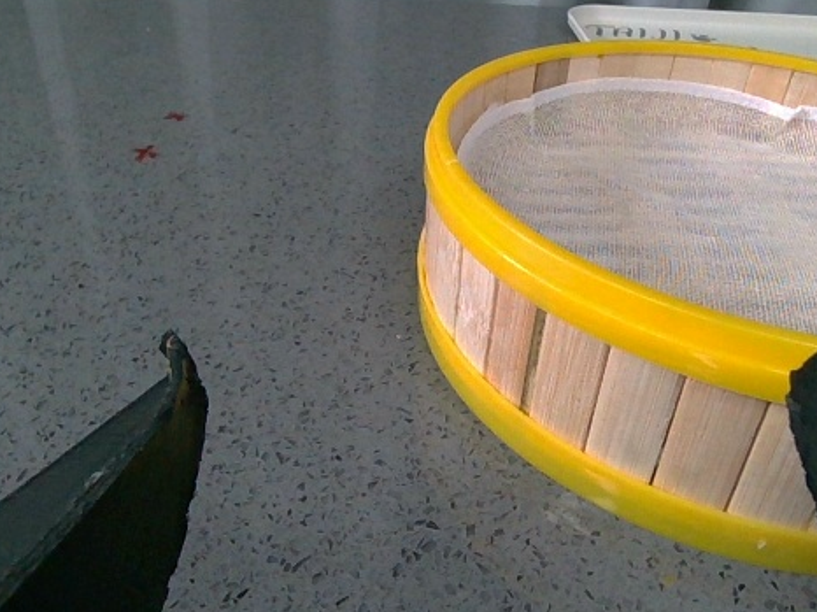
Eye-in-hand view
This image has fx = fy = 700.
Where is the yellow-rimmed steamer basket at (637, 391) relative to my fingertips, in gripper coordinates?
4.0 cm to the right, 4.3 cm down and 4.7 cm forward
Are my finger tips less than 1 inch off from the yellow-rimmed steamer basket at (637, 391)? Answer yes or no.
No
